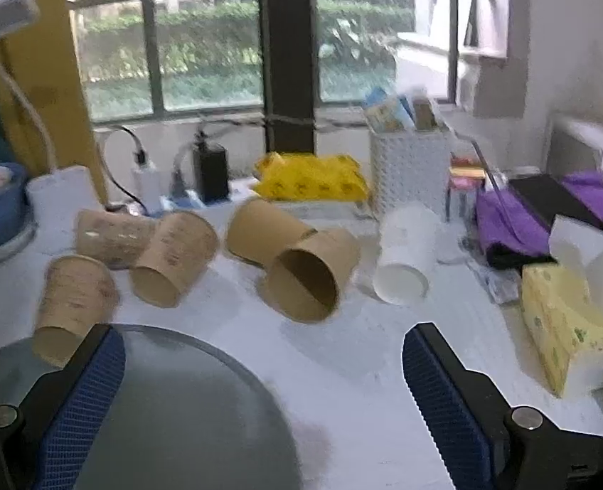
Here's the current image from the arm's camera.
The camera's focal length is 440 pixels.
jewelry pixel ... not visible
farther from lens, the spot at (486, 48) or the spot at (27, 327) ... the spot at (486, 48)
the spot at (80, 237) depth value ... 16.5 inches
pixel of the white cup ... (404, 259)
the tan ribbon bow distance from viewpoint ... tan ribbon bow not visible
